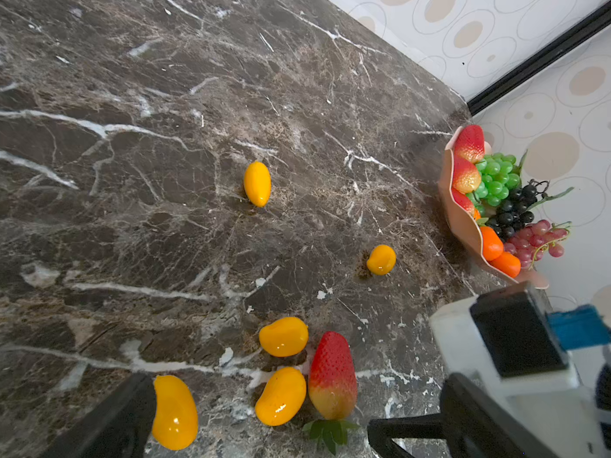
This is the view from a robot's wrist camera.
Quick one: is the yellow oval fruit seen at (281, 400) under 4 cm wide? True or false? true
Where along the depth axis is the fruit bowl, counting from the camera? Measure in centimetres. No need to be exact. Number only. 38
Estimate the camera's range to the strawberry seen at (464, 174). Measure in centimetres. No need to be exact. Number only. 41
